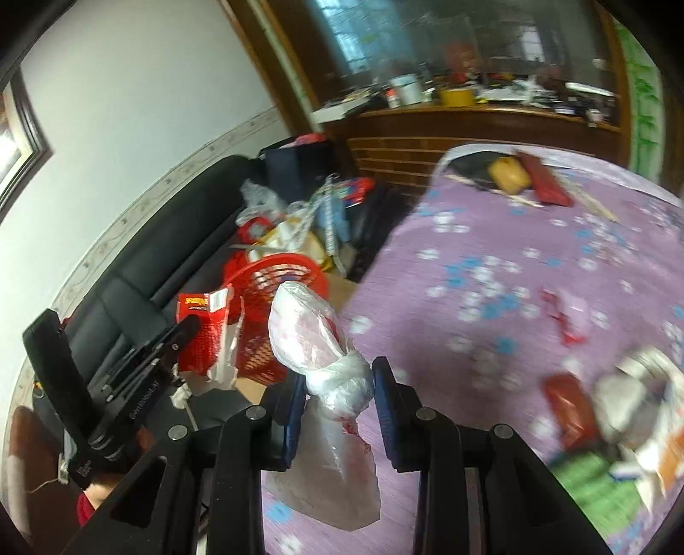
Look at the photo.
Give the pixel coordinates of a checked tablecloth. The camera can't see the checked tablecloth from here.
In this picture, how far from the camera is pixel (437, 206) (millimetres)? 399 millimetres
